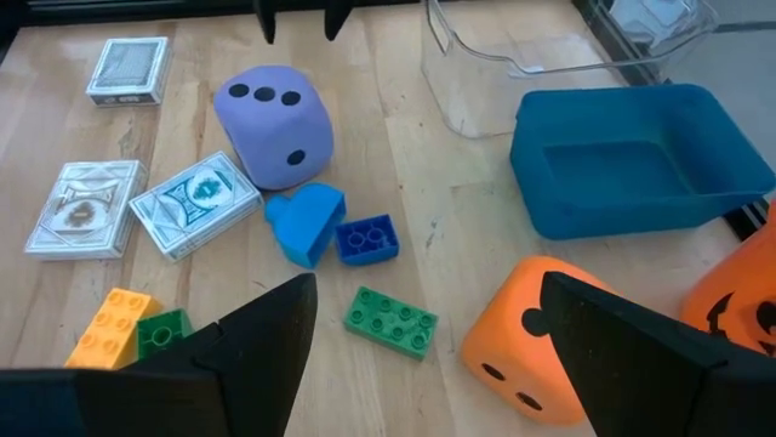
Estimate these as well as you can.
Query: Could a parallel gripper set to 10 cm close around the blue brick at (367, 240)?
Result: Yes.
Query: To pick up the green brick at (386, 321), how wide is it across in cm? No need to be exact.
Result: 3
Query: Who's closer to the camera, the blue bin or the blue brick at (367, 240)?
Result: blue brick
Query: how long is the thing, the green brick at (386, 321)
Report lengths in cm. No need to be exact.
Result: 6
